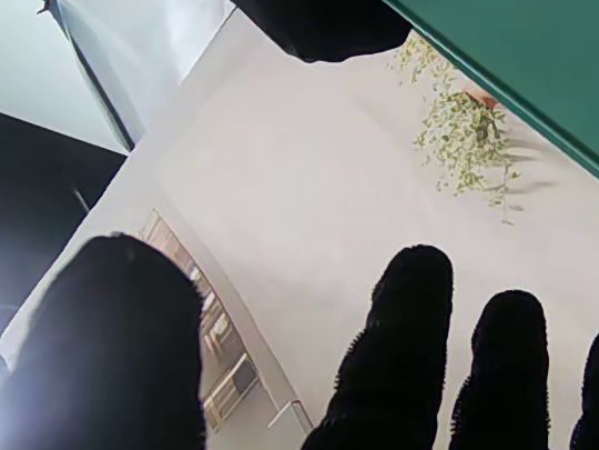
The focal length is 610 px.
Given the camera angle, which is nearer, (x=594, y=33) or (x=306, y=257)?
(x=594, y=33)

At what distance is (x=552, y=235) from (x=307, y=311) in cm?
38.8

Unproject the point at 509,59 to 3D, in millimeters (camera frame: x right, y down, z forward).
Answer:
(101, -81, 279)

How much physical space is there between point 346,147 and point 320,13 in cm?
58.4

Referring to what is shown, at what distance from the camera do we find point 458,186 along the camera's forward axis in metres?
0.770

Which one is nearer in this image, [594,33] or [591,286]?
[594,33]

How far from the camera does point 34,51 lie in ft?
9.500

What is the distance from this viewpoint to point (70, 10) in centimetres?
270.8

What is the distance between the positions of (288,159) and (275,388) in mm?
364

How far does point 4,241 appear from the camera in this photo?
326.2cm

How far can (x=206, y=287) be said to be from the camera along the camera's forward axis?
1.094m

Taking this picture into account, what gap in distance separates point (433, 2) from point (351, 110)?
2.092 ft

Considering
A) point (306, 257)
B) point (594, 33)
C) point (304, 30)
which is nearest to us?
point (594, 33)

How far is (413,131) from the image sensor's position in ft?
2.789

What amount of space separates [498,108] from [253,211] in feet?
1.535

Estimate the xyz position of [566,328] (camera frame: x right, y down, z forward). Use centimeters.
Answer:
(28.9, 11.4, 61.7)

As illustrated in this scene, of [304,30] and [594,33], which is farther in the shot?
[304,30]

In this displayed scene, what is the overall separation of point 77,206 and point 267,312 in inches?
106.32

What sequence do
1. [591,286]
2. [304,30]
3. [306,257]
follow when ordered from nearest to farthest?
[304,30]
[591,286]
[306,257]

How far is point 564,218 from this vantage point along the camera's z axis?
2.136 feet

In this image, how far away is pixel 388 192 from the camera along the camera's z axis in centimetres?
85.6

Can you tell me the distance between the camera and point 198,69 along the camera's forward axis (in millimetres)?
1318

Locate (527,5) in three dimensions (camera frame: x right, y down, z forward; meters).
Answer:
(0.111, -0.109, 0.281)
